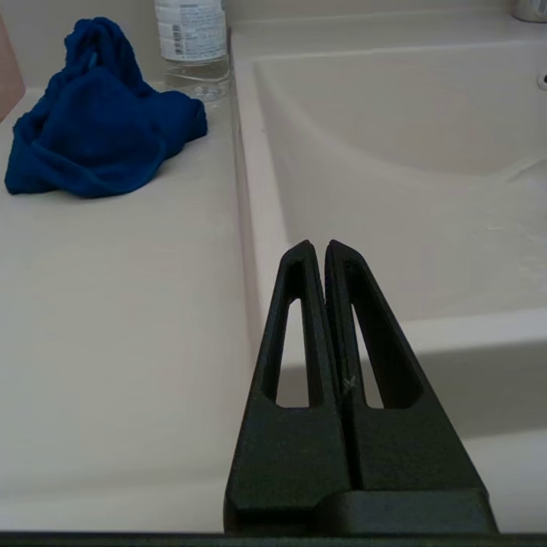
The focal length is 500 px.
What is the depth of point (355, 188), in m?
0.434
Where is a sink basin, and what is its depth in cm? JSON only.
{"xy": [435, 153], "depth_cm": 46.4}
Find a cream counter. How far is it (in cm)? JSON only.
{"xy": [18, 304], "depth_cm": 26.8}
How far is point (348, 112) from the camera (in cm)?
44.3
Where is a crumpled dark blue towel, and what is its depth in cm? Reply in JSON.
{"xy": [97, 125], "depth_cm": 34.6}
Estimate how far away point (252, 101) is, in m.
0.342
